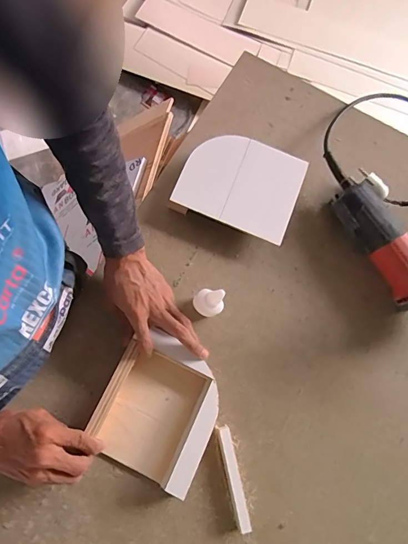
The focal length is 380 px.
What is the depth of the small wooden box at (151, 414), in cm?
51.1
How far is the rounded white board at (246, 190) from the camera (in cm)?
59.1
